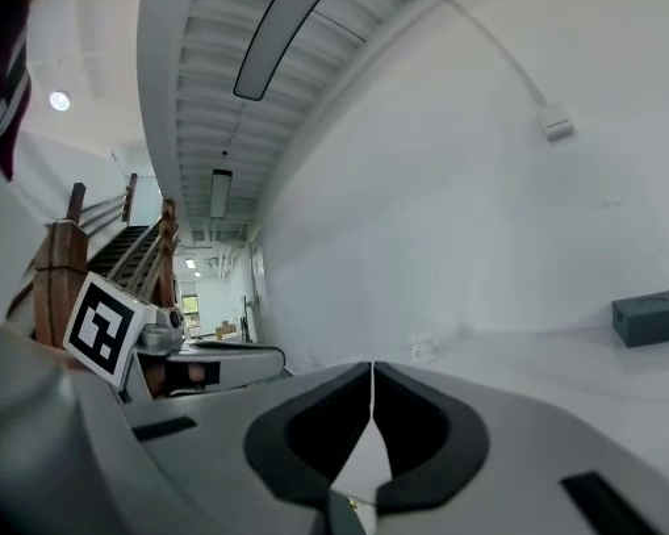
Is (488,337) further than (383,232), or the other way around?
(383,232)

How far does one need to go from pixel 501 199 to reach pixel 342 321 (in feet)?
3.422

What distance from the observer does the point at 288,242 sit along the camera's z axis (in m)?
1.895

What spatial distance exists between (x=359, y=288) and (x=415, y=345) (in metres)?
0.595

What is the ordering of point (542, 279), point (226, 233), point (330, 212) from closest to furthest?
point (542, 279), point (330, 212), point (226, 233)

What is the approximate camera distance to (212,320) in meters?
4.242

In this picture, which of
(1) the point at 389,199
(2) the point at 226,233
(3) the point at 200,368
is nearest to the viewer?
(3) the point at 200,368

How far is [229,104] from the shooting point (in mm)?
1360

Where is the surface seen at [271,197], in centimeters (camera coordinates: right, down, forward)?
(-79.1, -84.5, 237.4)

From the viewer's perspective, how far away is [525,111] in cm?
33.7

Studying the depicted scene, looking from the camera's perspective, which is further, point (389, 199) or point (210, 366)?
point (389, 199)

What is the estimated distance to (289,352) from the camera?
6.905 ft

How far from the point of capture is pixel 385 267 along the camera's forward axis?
0.889 metres

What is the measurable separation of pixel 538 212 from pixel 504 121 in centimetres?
32.4

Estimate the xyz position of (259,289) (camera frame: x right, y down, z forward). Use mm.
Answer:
(-1156, 342, 3046)

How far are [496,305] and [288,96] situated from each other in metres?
2.058

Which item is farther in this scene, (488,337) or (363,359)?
(363,359)

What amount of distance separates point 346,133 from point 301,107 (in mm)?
861

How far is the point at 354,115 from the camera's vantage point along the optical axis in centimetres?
102.7

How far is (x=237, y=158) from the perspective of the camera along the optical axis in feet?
6.750

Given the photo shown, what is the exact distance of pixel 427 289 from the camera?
2.325ft

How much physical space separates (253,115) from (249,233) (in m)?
2.284

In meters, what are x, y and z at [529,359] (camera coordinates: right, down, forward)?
(0.419, 0.213, 0.291)
